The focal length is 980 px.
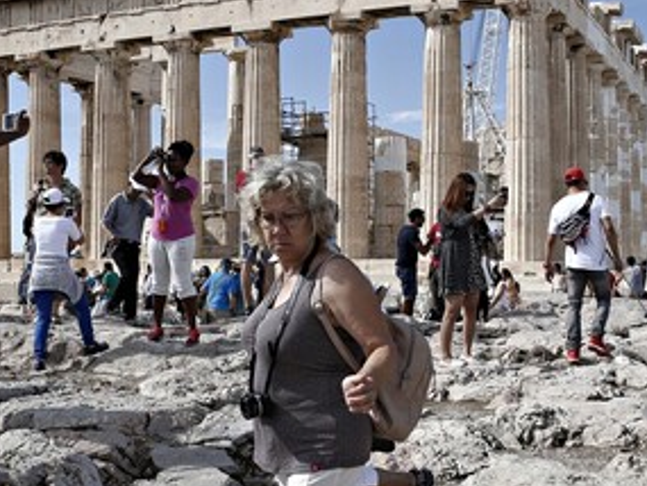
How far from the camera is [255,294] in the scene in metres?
15.6

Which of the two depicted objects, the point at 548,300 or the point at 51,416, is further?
the point at 548,300

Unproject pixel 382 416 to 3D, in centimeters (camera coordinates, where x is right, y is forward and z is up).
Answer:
(19, 315, -56)

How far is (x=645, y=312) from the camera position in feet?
46.6

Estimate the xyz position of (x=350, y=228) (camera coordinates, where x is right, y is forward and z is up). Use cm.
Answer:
(72, 2555, 38)

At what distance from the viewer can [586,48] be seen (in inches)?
1076

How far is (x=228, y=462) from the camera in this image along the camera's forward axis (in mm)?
5872

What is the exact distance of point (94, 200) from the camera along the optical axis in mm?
30880

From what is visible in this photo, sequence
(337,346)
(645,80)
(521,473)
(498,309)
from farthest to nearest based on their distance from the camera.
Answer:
(645,80), (498,309), (521,473), (337,346)

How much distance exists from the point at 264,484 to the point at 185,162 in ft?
14.5

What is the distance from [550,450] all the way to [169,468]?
7.75 feet

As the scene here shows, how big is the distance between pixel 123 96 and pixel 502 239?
13.0 meters

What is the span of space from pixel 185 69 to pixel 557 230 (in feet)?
70.7

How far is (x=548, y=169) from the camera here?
2330 centimetres

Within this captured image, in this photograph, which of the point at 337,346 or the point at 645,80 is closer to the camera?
the point at 337,346

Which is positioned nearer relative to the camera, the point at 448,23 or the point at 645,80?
the point at 448,23

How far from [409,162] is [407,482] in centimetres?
3562

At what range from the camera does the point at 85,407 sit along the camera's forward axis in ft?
20.6

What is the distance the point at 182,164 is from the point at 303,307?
6458mm

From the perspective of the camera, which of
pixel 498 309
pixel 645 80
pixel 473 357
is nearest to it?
pixel 473 357

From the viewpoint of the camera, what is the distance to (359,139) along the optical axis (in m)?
25.8

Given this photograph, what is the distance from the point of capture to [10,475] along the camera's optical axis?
500 cm

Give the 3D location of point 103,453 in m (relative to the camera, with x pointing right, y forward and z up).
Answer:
(-1.24, 5.62, -1.19)
